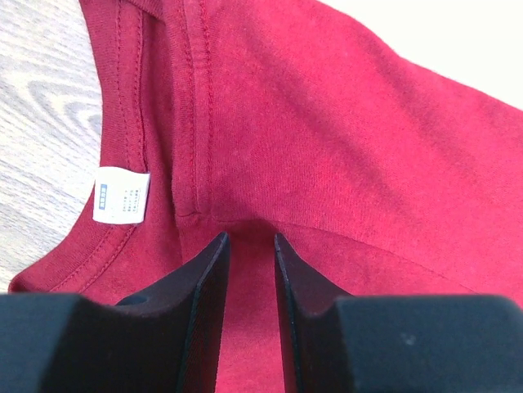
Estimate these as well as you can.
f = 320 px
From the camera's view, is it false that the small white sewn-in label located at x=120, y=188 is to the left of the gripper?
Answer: no
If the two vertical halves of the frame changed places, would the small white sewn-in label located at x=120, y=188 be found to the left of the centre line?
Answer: no
